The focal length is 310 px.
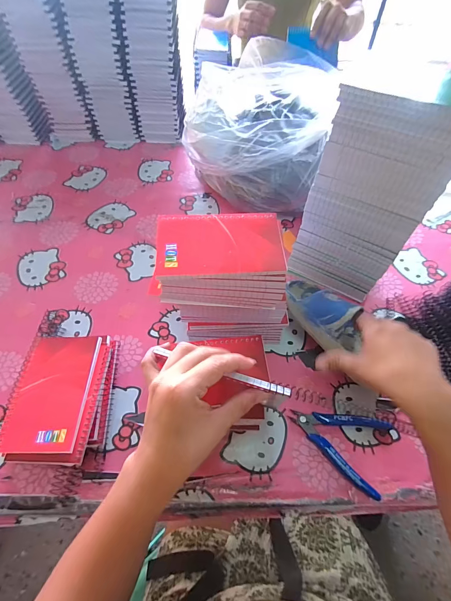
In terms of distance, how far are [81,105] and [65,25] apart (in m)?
0.136

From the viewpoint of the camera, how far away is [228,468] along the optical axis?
0.363 metres

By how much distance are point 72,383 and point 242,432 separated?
0.208 meters

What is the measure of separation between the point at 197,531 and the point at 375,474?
0.892ft

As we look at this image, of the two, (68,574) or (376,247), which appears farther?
(376,247)

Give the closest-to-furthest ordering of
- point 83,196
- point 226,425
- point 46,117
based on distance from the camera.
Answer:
point 226,425 → point 83,196 → point 46,117

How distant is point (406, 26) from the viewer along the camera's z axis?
1.461m

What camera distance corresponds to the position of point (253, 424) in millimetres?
382

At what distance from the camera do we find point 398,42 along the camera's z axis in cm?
150.1

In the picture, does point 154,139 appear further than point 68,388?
Yes

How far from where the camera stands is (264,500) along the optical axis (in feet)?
1.135

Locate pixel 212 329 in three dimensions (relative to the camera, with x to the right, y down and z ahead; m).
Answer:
(-0.017, 0.039, 0.421)

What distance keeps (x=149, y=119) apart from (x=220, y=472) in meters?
0.709

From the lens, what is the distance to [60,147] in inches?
28.43

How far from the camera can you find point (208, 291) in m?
0.339

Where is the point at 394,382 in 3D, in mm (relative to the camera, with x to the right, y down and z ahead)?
(163, 79, 302)

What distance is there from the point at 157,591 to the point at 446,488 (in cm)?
39.9

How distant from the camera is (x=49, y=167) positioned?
675 mm

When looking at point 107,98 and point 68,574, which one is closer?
point 68,574

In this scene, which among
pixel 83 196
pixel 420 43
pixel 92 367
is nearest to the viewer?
pixel 92 367

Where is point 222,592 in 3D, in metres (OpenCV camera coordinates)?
(-0.004, 0.358, 0.383)

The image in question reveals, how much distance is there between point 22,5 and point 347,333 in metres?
0.755

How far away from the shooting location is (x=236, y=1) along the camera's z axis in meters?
1.067
